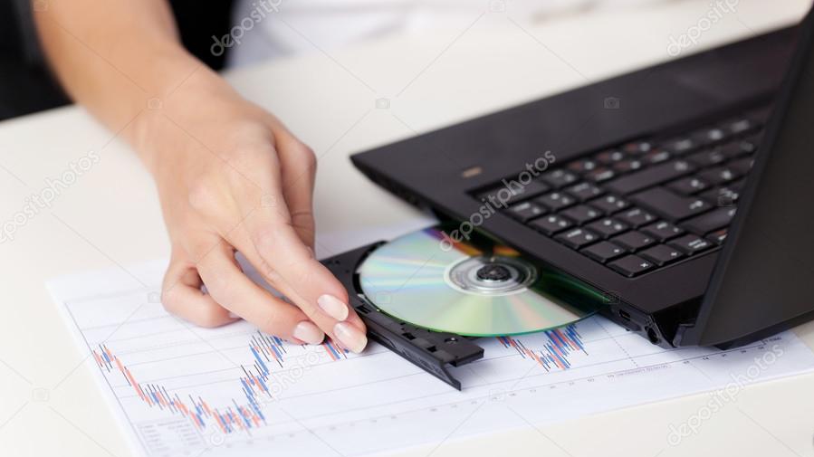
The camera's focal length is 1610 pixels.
| the compact disc at (469, 285) major axis length | 11.3 cm |
| depth of the laptop keyboard at (642, 195) | 78.2 cm |
| distance between the laptop keyboard at (642, 195) and the compact disc at (469, 285) | 10.1 cm |
